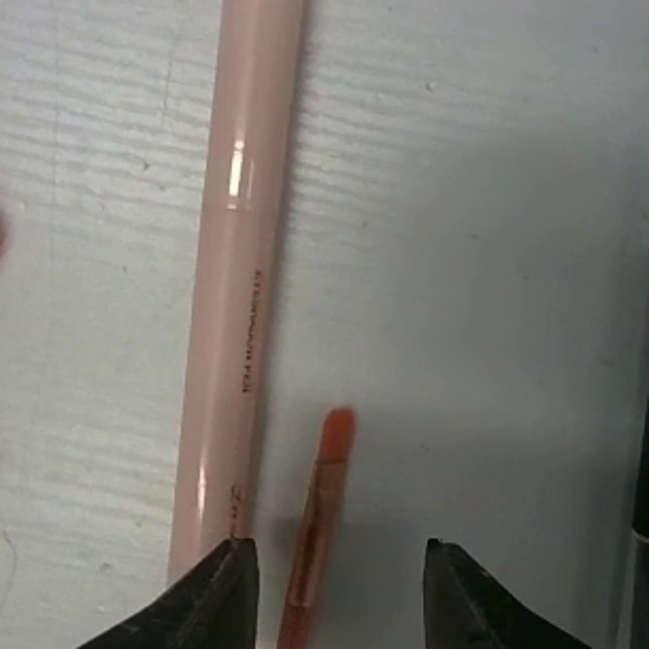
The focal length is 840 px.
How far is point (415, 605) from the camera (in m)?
0.164
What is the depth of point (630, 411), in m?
0.151
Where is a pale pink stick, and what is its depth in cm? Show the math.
Location: (271, 41)
Edge pixels: (199, 252), (273, 260)
Apparent size = √((273 - 199)² + (260 - 252)²) = 74 px
Real size ≈ 1.3 cm
Depth = focal length · real size / apparent size = 840 · 1.3 / 74 = 14.8 cm
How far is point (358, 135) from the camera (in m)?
0.144
